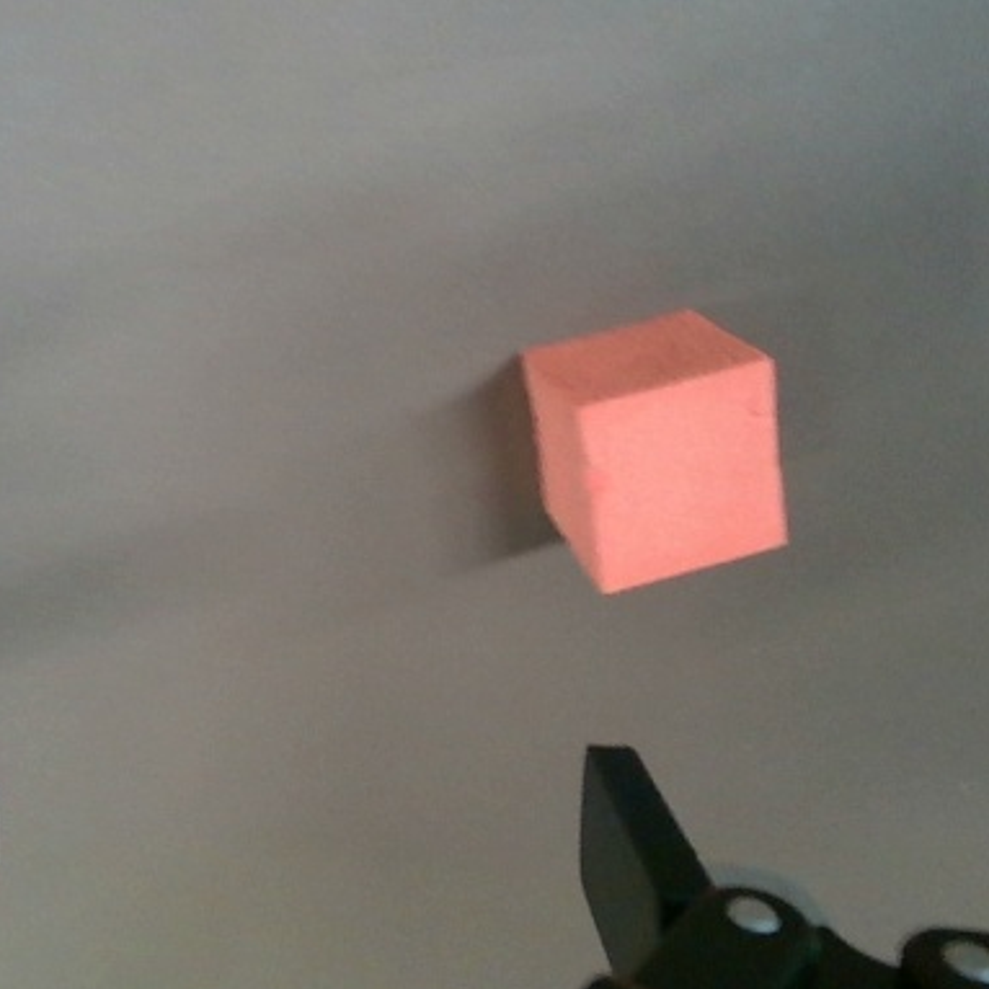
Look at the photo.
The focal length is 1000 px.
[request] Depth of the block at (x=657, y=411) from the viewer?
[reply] 28.4 centimeters
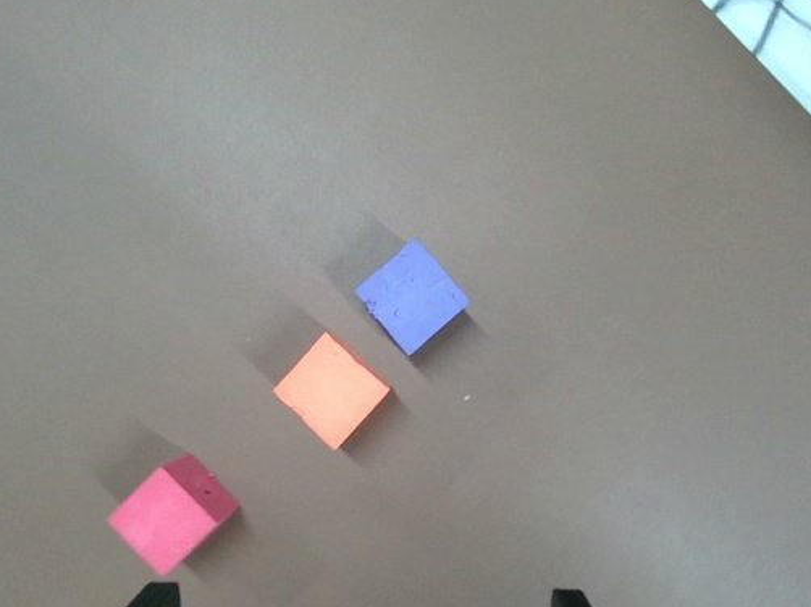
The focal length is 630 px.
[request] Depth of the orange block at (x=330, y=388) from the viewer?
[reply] 45.3 centimeters
